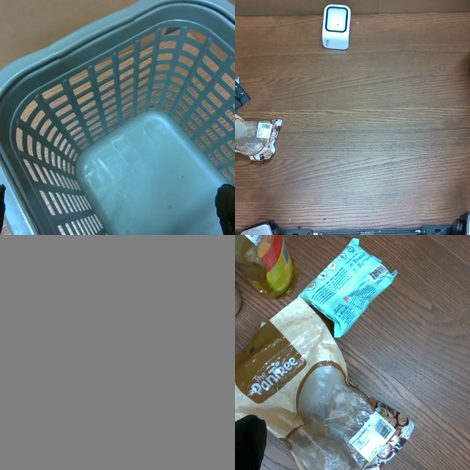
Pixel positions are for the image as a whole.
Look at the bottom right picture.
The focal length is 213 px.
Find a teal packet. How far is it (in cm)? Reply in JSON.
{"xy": [348, 284], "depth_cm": 27.4}
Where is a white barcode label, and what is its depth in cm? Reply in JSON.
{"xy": [375, 431], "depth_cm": 25.4}
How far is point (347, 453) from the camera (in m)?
0.243
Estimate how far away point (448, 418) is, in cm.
30.1
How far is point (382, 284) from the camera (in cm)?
28.6
